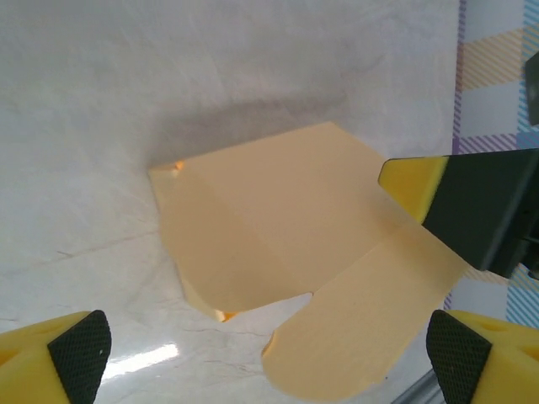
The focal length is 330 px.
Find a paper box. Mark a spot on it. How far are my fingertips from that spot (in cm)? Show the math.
Where the fingertips would meet: pixel (267, 328), depth ≈ 9.3 cm
Paper box: pixel (269, 228), depth ≈ 16.6 cm
Forward = object depth − fingertip depth = 16.6 − 9.3 = 7.3 cm
Right of the fingertips ≈ 0.2 cm
Down from the fingertips ≈ -2.2 cm
Distance = √(forward² + right² + down²) = √(7.3² + 0.2² + (-2.2)²) = 7.6 cm
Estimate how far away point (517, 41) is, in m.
0.556
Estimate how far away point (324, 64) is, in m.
0.325
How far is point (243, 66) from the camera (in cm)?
26.0
